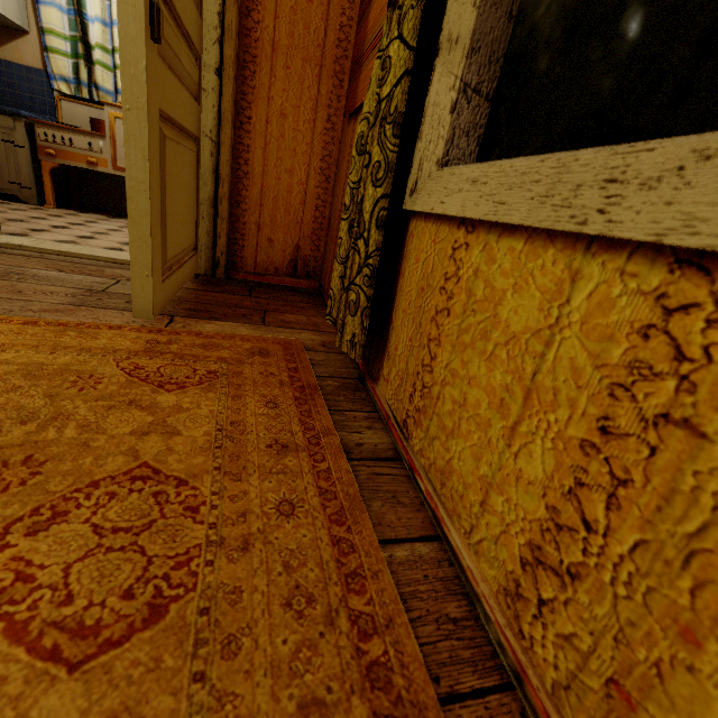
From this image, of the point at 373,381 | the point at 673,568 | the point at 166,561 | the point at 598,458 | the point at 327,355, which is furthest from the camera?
the point at 327,355

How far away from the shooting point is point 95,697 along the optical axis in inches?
16.1

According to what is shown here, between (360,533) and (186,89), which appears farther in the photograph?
(186,89)

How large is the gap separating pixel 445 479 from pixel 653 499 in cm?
41

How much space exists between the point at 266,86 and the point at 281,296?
3.83 ft

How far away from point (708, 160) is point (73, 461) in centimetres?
105

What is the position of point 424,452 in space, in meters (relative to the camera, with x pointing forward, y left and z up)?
(0.84, -0.15, -0.22)

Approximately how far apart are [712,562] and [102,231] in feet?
12.7

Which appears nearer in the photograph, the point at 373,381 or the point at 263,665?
the point at 263,665

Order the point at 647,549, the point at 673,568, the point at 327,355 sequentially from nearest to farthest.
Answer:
1. the point at 673,568
2. the point at 647,549
3. the point at 327,355

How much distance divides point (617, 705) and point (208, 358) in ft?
4.00

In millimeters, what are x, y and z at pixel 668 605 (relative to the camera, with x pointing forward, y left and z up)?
(342, -295, -235)

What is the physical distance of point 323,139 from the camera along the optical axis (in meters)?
2.19

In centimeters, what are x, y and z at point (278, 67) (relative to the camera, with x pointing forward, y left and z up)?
(200, 45, 163)

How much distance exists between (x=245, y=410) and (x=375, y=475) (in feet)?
1.31

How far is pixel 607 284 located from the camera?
1.41ft

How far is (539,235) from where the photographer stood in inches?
21.4

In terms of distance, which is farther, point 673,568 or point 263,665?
point 263,665

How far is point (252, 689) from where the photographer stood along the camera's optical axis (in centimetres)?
44

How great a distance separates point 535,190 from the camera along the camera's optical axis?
21.1 inches

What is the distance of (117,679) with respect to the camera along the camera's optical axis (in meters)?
0.43

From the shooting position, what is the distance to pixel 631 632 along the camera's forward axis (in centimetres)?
37

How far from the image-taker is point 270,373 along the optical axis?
1222mm
